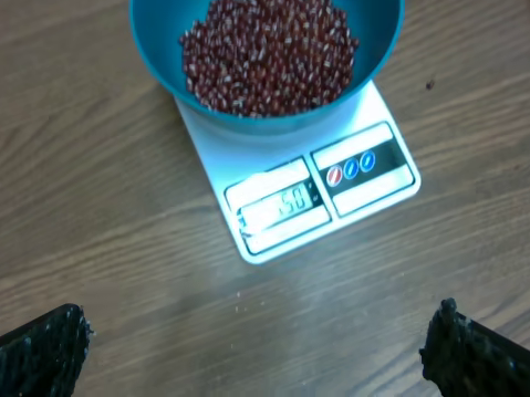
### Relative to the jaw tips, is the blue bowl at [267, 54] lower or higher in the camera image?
The blue bowl at [267, 54] is higher in the camera image.

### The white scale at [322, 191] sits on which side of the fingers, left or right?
Right, no doubt.

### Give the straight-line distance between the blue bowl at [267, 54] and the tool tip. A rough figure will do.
Distance is 22 centimetres.

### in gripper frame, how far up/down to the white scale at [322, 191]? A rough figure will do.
Move the gripper 4 centimetres down.

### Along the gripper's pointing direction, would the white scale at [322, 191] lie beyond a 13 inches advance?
no

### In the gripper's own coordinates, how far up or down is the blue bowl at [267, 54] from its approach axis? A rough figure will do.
Shift 5 centimetres up.

